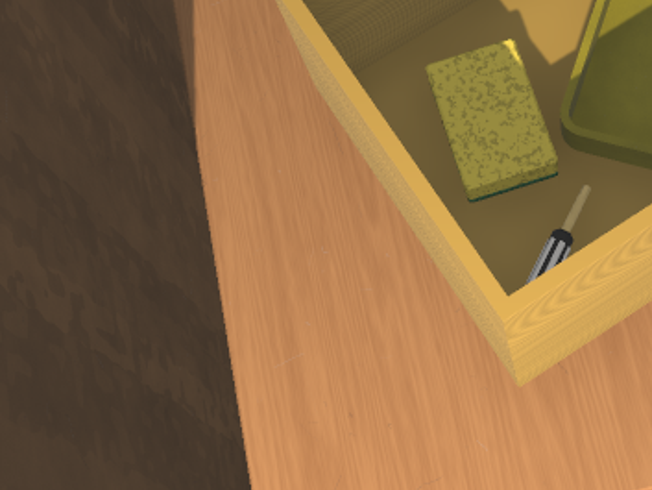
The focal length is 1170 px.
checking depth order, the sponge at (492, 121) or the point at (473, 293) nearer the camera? The point at (473, 293).
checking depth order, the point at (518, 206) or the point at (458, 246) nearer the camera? The point at (458, 246).
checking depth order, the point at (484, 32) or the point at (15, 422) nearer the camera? The point at (15, 422).
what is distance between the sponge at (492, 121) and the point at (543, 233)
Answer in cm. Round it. 9 cm.
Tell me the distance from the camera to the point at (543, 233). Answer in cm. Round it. 88 cm.
